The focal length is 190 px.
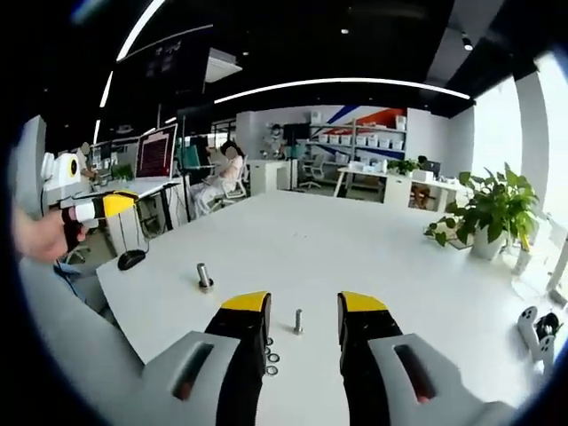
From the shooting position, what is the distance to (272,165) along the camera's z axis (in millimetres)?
3754

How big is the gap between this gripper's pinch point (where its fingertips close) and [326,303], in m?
0.243

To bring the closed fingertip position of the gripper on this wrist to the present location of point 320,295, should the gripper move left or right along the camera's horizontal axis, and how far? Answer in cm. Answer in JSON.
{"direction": "right", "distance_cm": 3.5}

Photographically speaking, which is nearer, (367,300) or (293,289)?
(367,300)

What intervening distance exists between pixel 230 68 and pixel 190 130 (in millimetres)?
1793

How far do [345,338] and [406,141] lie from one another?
17.738 feet

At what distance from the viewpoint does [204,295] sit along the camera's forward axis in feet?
1.081

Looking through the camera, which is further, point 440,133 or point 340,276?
point 440,133

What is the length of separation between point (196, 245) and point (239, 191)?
2.120 meters

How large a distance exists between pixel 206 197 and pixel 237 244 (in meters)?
1.963

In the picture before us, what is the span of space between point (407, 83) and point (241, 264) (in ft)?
13.152

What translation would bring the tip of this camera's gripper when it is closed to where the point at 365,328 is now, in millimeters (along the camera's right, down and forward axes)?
(18, -4, -60)

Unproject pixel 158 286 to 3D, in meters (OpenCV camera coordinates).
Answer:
(-0.324, 0.173, 0.323)

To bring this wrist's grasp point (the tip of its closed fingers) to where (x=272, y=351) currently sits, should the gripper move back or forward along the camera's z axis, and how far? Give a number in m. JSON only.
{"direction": "forward", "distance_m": 0.098}

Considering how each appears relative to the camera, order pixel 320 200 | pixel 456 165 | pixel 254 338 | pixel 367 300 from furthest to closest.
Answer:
pixel 456 165
pixel 320 200
pixel 367 300
pixel 254 338

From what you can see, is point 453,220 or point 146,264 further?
point 453,220

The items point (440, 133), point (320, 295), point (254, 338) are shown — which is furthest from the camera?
point (440, 133)

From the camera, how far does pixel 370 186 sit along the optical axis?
4412 mm

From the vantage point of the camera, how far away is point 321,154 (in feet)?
18.228

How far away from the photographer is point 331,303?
0.333m

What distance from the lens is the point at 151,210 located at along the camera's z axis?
217.3cm

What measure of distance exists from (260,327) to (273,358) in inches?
8.79

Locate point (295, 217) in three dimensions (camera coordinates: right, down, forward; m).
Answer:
(-0.008, 0.025, 0.782)

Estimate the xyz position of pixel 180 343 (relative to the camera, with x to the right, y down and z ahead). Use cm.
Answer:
(-4.4, 4.9, 4.7)

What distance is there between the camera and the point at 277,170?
4011mm

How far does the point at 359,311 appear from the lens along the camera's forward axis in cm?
8.2

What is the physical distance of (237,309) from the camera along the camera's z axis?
0.079 m
